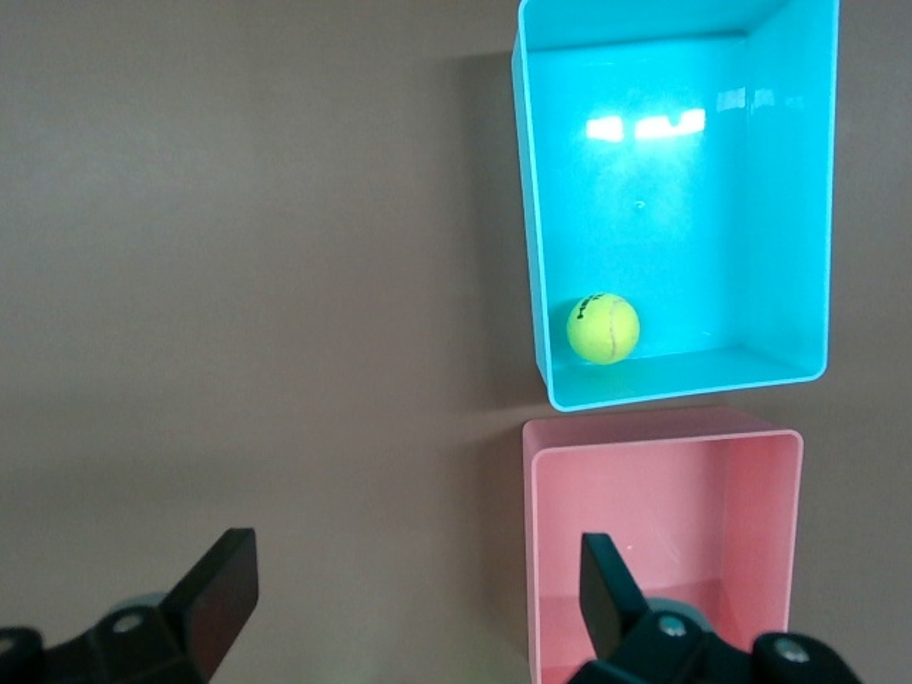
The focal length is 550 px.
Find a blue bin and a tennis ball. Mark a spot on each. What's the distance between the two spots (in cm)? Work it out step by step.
Blue bin: at (676, 121), depth ≈ 51.8 cm
Tennis ball: at (603, 324), depth ≈ 48.9 cm
Difference in the image plane ≈ 20.7 cm
Depth difference = 51.8 − 48.9 = 2.9 cm
Total distance = √(difference in the image plane² + depth difference²) = √(20.7² + 2.9²) = 20.9 cm
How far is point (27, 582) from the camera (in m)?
0.566
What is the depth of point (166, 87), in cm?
48.4
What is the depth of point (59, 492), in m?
0.550
